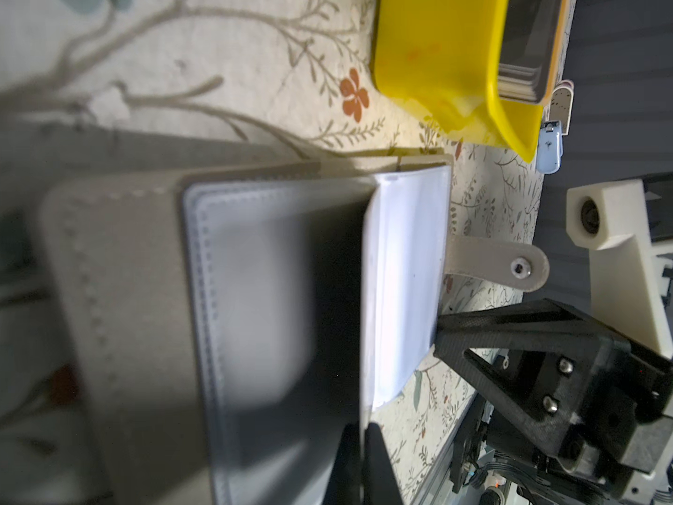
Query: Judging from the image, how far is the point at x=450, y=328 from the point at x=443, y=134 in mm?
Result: 98
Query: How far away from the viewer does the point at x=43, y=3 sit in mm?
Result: 46
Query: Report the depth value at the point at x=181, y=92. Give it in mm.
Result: 61
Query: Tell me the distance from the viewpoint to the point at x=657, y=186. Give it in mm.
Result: 142
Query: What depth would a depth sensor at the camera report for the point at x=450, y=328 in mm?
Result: 176
